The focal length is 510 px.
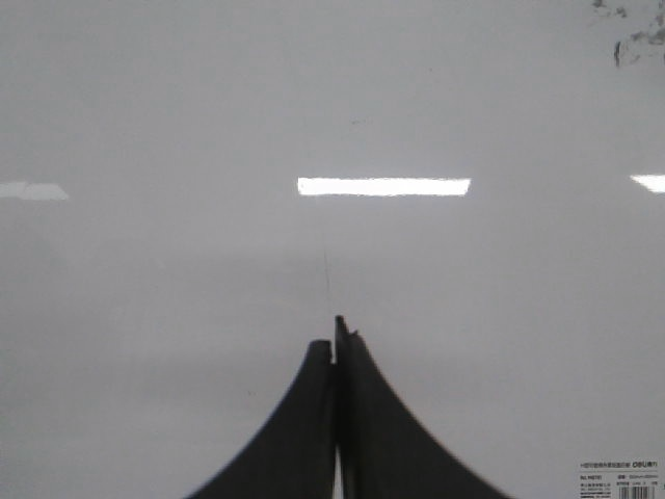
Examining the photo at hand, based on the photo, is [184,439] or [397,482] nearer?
[397,482]

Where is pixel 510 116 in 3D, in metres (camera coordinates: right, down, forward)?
(0.107, -0.071, 0.304)

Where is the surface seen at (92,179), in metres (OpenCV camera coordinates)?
(-0.145, -0.036, 0.316)

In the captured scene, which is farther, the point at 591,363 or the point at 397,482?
the point at 591,363

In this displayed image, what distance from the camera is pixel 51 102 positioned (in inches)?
12.48

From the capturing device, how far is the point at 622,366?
289mm

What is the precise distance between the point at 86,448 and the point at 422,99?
0.298 m

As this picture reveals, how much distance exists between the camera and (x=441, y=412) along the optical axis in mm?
295

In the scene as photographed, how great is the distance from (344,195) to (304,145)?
3.9cm

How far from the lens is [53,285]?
31.9 centimetres

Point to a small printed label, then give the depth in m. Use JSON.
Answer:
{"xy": [619, 478], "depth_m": 0.287}

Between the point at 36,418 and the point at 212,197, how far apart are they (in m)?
0.177

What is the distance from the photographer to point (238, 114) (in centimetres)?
31.2

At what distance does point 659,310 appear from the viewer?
11.45 inches

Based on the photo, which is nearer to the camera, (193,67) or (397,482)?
(397,482)

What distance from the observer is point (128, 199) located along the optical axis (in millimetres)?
316

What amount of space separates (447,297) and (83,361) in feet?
0.740

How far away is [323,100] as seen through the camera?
0.310 meters
